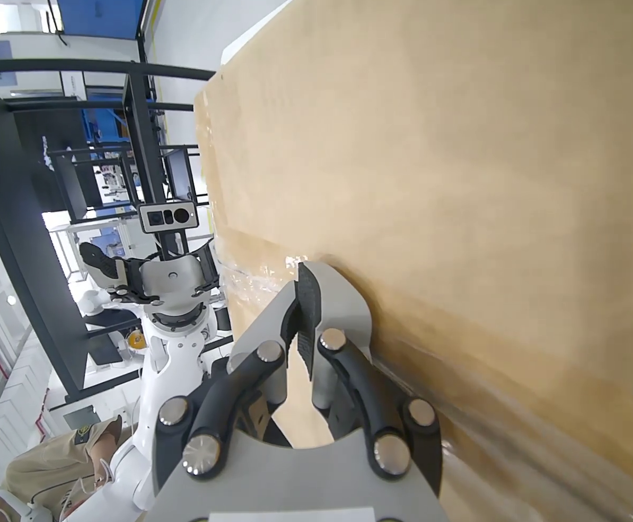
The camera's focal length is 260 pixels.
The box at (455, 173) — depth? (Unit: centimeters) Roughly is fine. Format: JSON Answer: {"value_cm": 8}
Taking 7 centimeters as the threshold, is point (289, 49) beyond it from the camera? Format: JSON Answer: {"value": true}
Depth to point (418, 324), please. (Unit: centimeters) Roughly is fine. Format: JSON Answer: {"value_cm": 10}
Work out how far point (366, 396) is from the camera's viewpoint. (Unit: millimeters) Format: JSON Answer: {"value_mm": 68}
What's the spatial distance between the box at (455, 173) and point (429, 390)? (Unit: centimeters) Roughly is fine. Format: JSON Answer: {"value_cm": 8}
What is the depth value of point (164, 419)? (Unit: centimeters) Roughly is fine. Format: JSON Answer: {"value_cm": 6}
